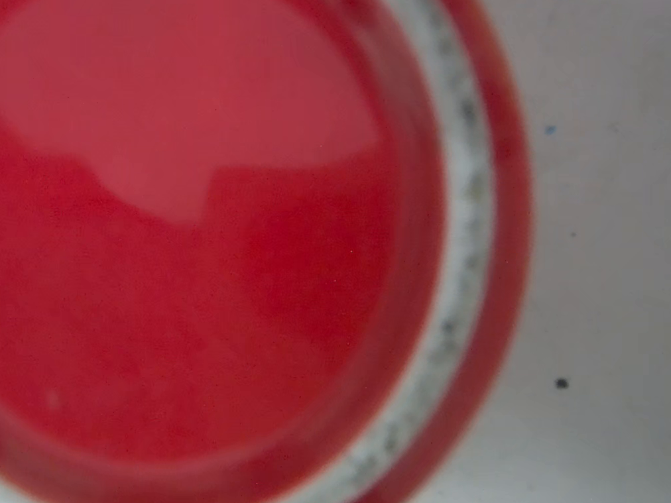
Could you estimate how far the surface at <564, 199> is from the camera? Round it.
14 cm or so.
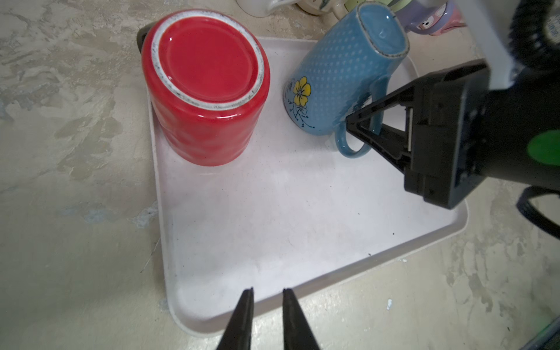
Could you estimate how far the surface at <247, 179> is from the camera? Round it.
19 cm or so.
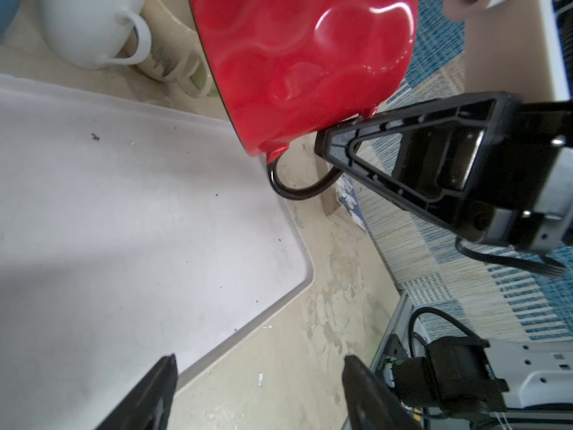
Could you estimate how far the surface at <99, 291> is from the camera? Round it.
16 cm or so.
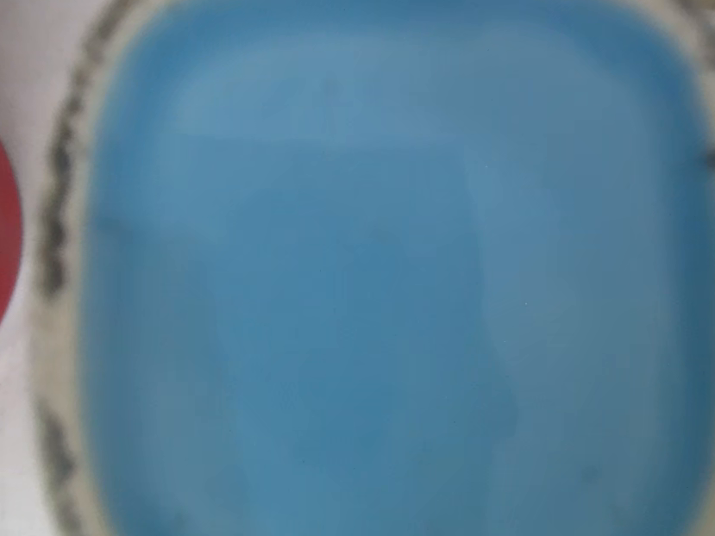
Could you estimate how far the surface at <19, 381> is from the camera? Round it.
14 cm or so.
